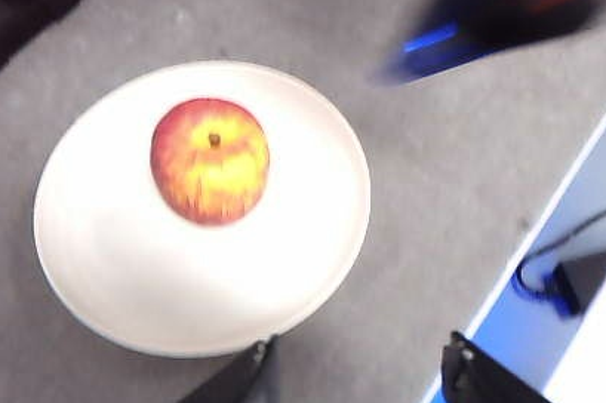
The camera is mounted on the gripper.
For a 41 cm opening, is the plate located at (165, 285) narrow enough?
A. Yes B. No
Answer:
A. Yes
